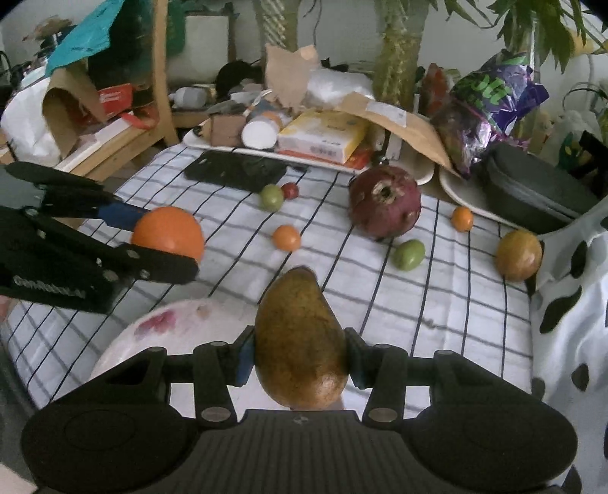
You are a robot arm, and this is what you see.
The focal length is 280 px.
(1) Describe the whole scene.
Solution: A table with a white cloth marked by dark grid lines has several fruit-like objects spread over it and a pale plate near the front. One gripper holds a pear-shaped object in the foreground, while another dark gripper at the left holds an orange one. Boxes, bags, paper and other clutter are piled toward the back, with a wooden chair at the left and green leaves at the upper right.
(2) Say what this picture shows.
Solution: A robot gripper holds a pear-shaped object above a table covered with a checked cloth, with fruit and clutter around it.
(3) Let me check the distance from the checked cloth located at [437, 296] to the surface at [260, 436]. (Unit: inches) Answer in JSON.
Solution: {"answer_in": 9.4}
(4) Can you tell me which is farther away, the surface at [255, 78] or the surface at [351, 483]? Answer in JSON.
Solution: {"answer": "surface at [255, 78]"}
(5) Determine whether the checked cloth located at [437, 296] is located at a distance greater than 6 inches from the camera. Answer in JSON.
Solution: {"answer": true}
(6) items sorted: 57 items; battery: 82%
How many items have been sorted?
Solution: 57 items have been sorted.
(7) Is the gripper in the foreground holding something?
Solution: Yes, the gripper in the foreground is holding a brownish, pear-shaped object.
